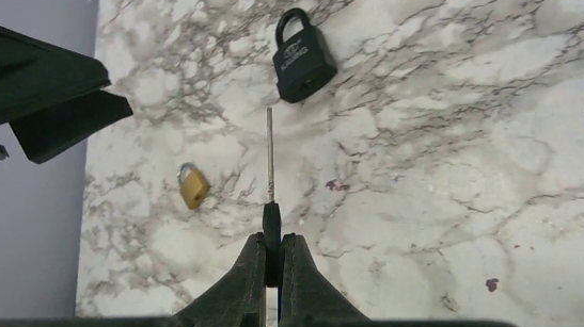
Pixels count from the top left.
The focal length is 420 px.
Query: check: width of the black padlock seen at 303,61 < 0.1 m?
Result: Yes.
Query: Taking depth into account, what's the distance between the small brass padlock seen at 194,187 and the black padlock seen at 303,61?
Result: 0.201 m.
Query: Which of the two, the small brass padlock seen at 194,187 or the black padlock seen at 303,61, is further from the camera?
Result: The small brass padlock.
